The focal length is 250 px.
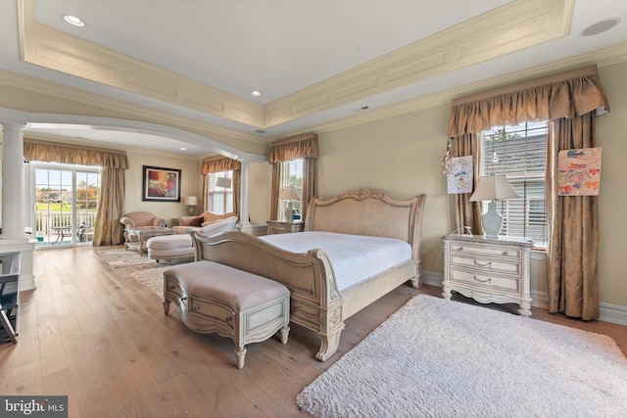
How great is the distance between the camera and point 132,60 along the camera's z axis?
333 centimetres

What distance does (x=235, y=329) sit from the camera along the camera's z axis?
174 centimetres

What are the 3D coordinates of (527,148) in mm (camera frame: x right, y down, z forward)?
(2513, -713, 2961)

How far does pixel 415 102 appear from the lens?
3635mm

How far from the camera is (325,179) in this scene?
4.79m

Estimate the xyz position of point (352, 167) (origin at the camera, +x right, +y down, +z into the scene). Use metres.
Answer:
(0.68, -0.72, 4.41)

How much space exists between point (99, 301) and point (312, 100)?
3959mm

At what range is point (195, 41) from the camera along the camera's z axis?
2953 millimetres

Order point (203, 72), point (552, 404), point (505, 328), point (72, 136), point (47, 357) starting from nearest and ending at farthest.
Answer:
point (552, 404), point (47, 357), point (505, 328), point (203, 72), point (72, 136)

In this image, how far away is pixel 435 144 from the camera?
352cm

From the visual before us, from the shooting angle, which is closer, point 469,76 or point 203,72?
point 469,76

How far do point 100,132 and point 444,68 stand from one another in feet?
23.3

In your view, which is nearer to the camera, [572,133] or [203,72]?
[572,133]

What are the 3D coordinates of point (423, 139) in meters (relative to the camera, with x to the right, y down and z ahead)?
(1.58, -1.00, 3.62)

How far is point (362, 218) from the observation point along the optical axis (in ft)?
13.0

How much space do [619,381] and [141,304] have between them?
411 centimetres

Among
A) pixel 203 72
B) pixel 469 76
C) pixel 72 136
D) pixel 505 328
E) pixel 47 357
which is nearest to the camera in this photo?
pixel 47 357

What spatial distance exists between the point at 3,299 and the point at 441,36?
494 cm

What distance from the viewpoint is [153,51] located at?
3150 mm

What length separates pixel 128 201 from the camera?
24.3 ft

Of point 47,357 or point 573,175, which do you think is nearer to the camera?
point 47,357

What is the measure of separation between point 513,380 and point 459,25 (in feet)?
10.7

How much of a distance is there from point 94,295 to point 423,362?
12.3ft
